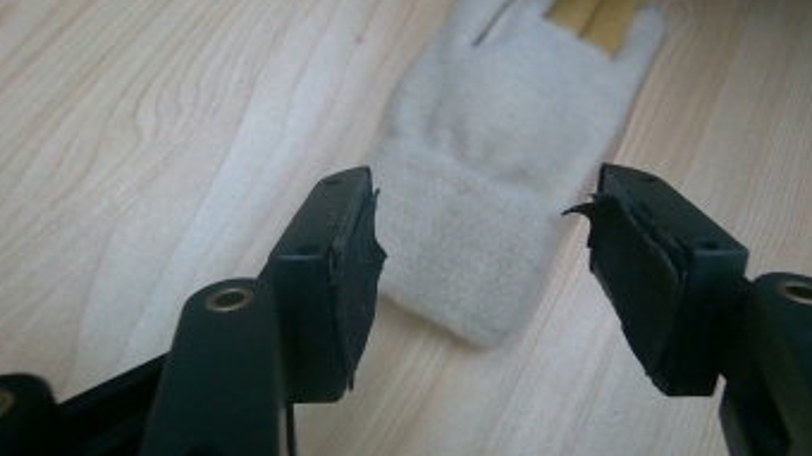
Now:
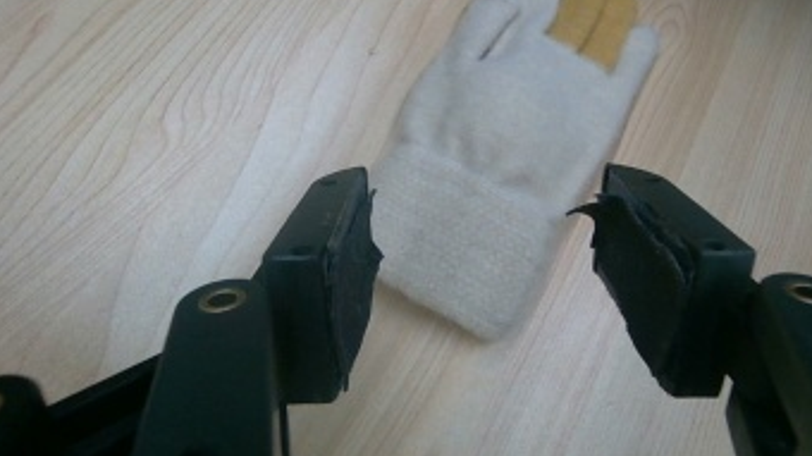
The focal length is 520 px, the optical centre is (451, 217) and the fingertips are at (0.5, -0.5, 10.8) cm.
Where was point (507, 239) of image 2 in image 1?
[504, 240]
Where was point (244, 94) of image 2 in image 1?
[223, 86]
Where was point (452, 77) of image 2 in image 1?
[444, 65]
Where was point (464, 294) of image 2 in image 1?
[457, 299]
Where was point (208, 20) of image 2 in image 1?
[185, 7]
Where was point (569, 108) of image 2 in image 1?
[570, 97]
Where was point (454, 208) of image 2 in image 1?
[446, 207]
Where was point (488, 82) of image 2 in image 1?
[482, 70]
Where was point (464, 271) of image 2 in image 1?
[457, 274]
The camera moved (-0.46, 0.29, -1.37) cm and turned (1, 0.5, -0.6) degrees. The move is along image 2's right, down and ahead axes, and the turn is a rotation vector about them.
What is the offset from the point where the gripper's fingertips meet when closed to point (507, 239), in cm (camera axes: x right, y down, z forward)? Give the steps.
In image 1: (504, 240)
Lens distortion: small, but the shift is too small to rely on once the turn is undone
Estimated depth ≈ 19.4 cm
Right of the camera = (x − centre x) × depth ÷ focal length = (507 − 451) × 19.4 ÷ 520 = 2.1 cm
Down from the camera = (y − centre y) × depth ÷ focal length = (239 − 217) × 19.4 ÷ 520 = 0.8 cm
Offset = (right, down, depth) − fingertips = (2.1, 0.8, 19.4) − (0.5, -0.5, 10.8) = (1.6, 1.3, 8.6) cm
Would closing now pinch that exact spot? no
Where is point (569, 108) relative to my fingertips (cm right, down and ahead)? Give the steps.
In image 1: (570, 97)
Lens distortion: small
Corrected for the turn = (570, 97) rotated by (-1, -0.5, 0.6) degrees = (566, 108)
Shift in x = 566 − 569 = -3 px, too small to triangulate
Estimated depth ≈ 22.1 cm
Right of the camera = (x − centre x) × depth ÷ focal length = (569 − 451) × 22.1 ÷ 520 = 5.0 cm
Down from the camera = (y − centre y) × depth ÷ focal length = (108 − 217) × 22.1 ÷ 520 = -4.6 cm
Offset = (right, down, depth) − fingertips = (5.0, -4.6, 22.1) − (0.5, -0.5, 10.8) = (4.5, -4.1, 11.3) cm
Would closing now pinch that exact spot? no
